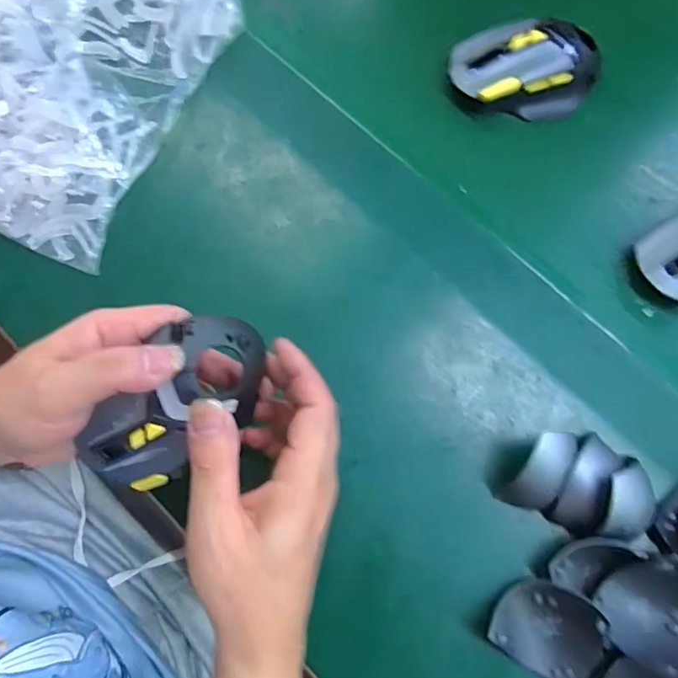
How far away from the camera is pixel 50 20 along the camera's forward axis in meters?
0.407

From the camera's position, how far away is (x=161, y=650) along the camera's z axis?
1.223 feet

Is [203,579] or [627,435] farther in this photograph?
[627,435]

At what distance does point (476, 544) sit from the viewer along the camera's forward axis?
1.066ft

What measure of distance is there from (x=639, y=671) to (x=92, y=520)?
415 mm

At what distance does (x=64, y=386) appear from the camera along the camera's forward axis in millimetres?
227

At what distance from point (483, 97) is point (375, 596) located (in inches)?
14.47

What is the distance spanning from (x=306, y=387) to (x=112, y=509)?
0.284m

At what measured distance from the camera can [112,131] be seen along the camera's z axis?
0.387 meters

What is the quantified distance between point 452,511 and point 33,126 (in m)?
0.411

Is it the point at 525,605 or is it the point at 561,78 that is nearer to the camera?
the point at 525,605

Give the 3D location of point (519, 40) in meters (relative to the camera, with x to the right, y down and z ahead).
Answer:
(0.131, -0.219, 0.394)

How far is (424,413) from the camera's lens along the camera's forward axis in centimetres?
35.3

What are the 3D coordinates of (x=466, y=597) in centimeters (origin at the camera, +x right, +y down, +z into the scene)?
(8.0, 16.8, 32.0)

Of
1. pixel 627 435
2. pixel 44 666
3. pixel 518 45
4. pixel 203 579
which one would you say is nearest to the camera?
pixel 203 579

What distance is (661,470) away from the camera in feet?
1.122

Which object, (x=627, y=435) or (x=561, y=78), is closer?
(x=627, y=435)

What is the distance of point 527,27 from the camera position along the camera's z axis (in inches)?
15.55

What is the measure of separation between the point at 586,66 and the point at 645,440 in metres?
0.281

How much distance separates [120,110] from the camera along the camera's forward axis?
39.5 centimetres

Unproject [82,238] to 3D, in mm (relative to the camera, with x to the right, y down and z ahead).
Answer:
(-192, -73, 370)

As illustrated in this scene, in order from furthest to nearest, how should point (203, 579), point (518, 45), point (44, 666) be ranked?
1. point (518, 45)
2. point (44, 666)
3. point (203, 579)

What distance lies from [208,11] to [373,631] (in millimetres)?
470
